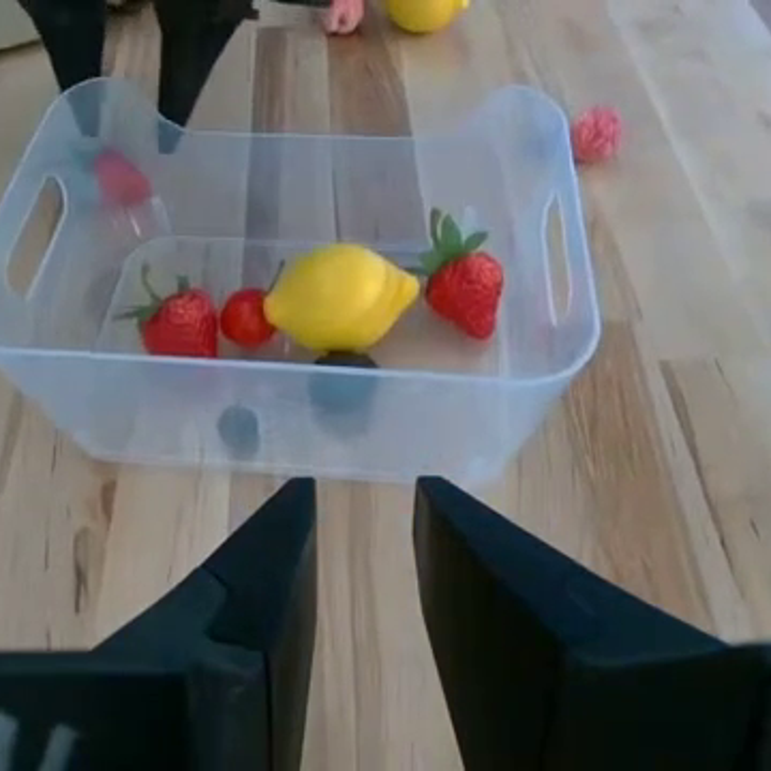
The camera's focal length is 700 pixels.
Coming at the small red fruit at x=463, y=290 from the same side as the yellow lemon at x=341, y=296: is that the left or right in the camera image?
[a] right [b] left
b
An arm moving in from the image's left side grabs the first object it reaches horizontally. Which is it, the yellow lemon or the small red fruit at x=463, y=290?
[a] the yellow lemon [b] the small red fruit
a
